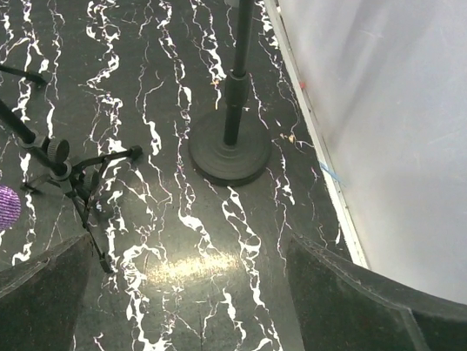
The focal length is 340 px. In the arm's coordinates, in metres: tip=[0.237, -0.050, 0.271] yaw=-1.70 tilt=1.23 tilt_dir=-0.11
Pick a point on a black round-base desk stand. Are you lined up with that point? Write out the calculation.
Black round-base desk stand: at (230, 158)
Spot straight below the gripper: (199, 294)
Error right in the picture ≈ 0.039 m
Error up in the picture ≈ 0.163 m
Picture right, in the arm's axes = (cos(yaw), sin(yaw)) = (cos(-1.70), sin(-1.70)) = (-0.129, -0.992)
Picture up, in the arm's axes = (-sin(yaw), cos(yaw)) = (0.992, -0.129)
Move = error right × picture right + error up × picture up = 0.039 × (-0.129, -0.992) + 0.163 × (0.992, -0.129) = (0.157, -0.060) m
Goal = tip + move = (0.237, -0.050) + (0.157, -0.060) = (0.394, -0.110) m
Distance to move = √(0.157² + (-0.060)²) = 0.168 m
Lined up (within 0.02 m)? 0.168 ≥ 0.02, so no
